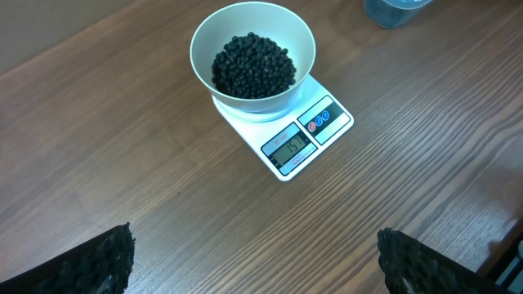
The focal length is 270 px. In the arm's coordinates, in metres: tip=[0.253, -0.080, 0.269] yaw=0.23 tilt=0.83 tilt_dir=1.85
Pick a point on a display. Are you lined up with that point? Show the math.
Display: pixel (295, 144)
Where the gripper would land if lowered vertically: (270, 247)
Offset right in the image ≈ 0.037 m
Offset up in the image ≈ 0.143 m
Image right, in the arm's axes = (cos(yaw), sin(yaw)) = (cos(0.23), sin(0.23)) = (0.974, 0.228)
Image up, in the arm's axes = (-sin(yaw), cos(yaw)) = (-0.228, 0.974)
Move = offset right × image right + offset up × image up = 0.037 × (0.974, 0.228) + 0.143 × (-0.228, 0.974) = (0.003, 0.148) m
New position = tip + move = (0.253, -0.080) + (0.003, 0.148) = (0.256, 0.068) m
Distance to move = √(0.003² + 0.148²) = 0.148 m
Lined up (within 0.02 m)? 0.148 ≥ 0.02, so no
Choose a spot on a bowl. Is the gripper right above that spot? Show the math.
Bowl: pixel (264, 19)
Where the gripper would land if lowered vertically: (270, 247)
Offset right in the image ≈ -0.008 m
Offset up in the image ≈ 0.319 m
Image right, in the arm's axes = (cos(yaw), sin(yaw)) = (cos(0.23), sin(0.23)) = (0.974, 0.228)
Image up, in the arm's axes = (-sin(yaw), cos(yaw)) = (-0.228, 0.974)
Move = offset right × image right + offset up × image up = -0.008 × (0.974, 0.228) + 0.319 × (-0.228, 0.974) = (-0.081, 0.309) m
New position = tip + move = (0.253, -0.080) + (-0.081, 0.309) = (0.172, 0.229) m
Distance to move = √((-0.081)² + 0.309²) = 0.319 m
Lined up (within 0.02 m)? 0.319 ≥ 0.02, so no
